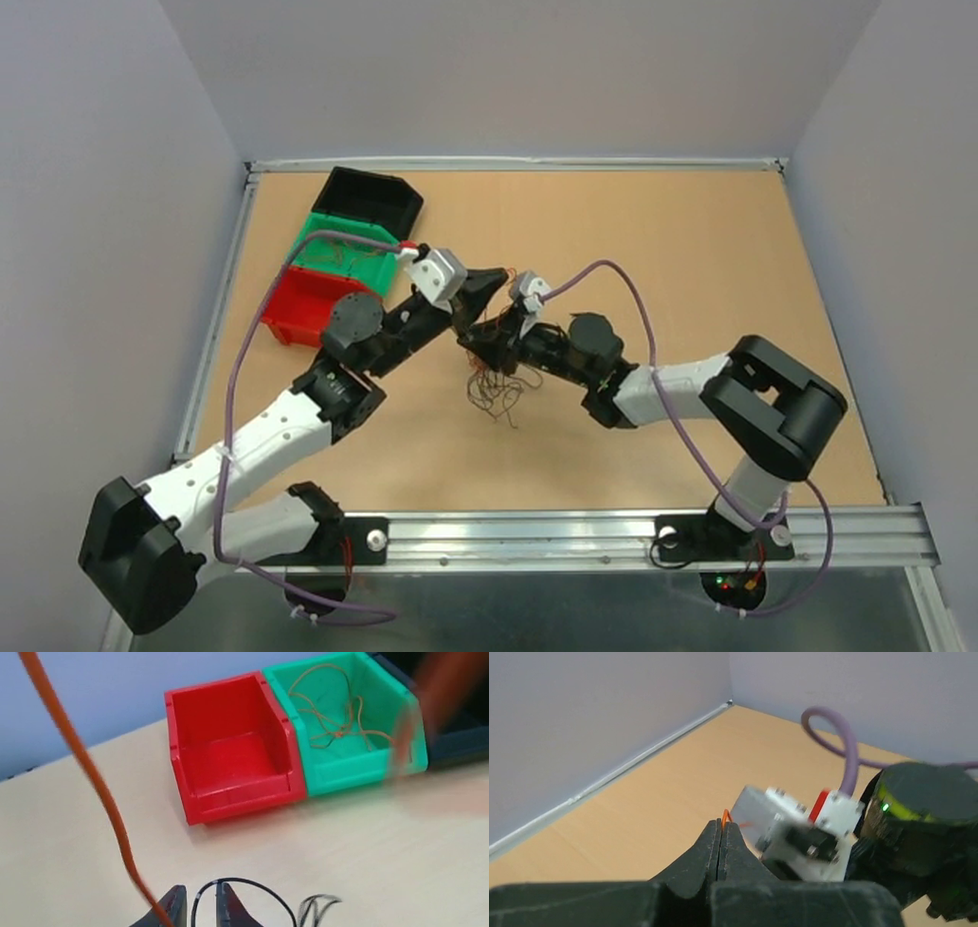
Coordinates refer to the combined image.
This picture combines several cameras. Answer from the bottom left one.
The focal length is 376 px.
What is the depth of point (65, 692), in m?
0.54
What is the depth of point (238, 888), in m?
0.34
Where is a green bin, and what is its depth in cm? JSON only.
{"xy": [345, 704], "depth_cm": 47.5}
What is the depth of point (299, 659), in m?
0.65
